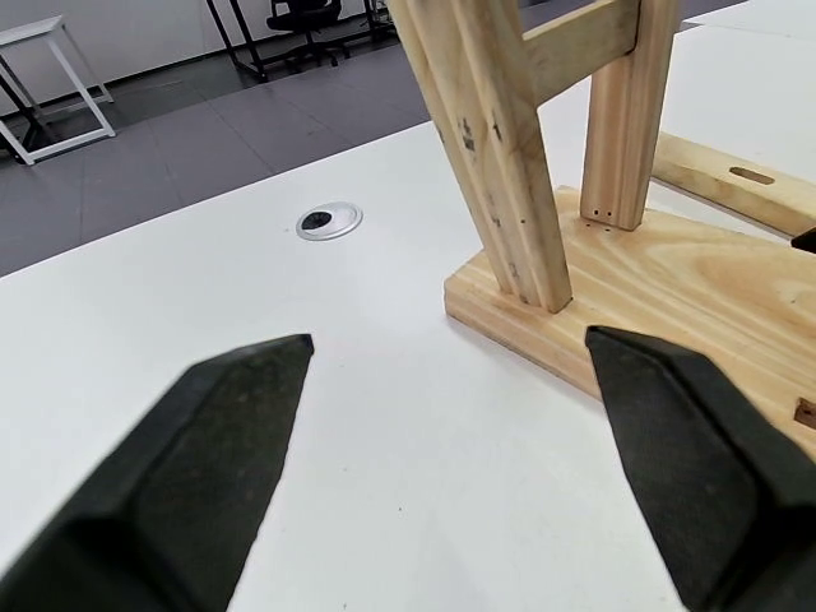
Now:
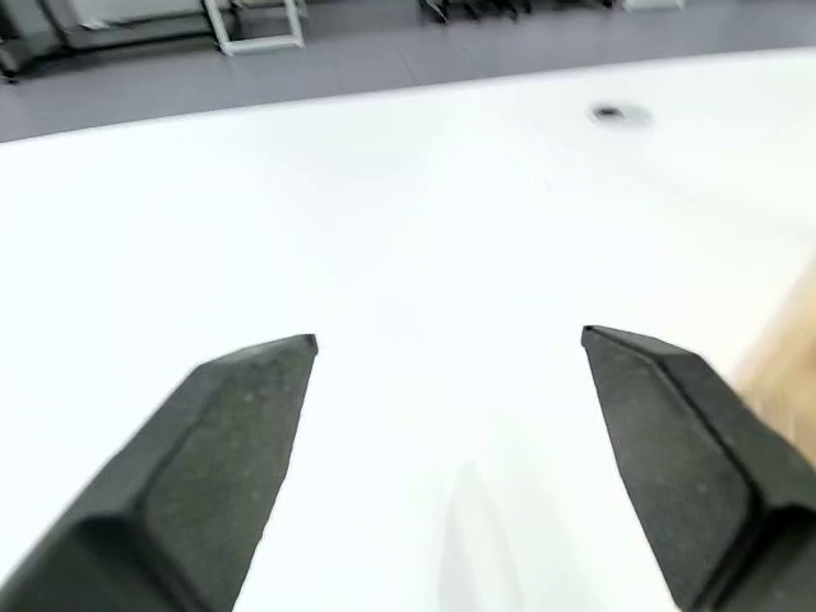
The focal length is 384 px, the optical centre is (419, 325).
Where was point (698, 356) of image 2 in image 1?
on the gripper
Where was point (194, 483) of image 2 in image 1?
on the gripper
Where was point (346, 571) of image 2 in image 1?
out of view
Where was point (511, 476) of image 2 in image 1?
out of view
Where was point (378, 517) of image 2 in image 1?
out of view
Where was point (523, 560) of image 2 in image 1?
out of view
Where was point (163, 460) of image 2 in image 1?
on the gripper
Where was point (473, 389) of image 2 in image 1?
out of view
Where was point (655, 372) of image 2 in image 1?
on the gripper
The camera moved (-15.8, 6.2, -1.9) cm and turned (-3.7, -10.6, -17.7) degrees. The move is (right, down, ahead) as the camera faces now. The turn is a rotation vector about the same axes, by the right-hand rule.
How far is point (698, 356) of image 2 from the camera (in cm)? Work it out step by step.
In image 1: it moves with the camera, so can't triangulate
Estimated depth ≈ 6.8 cm
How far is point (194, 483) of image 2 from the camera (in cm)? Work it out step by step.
In image 1: it moves with the camera, so can't triangulate
Estimated depth ≈ 5.5 cm
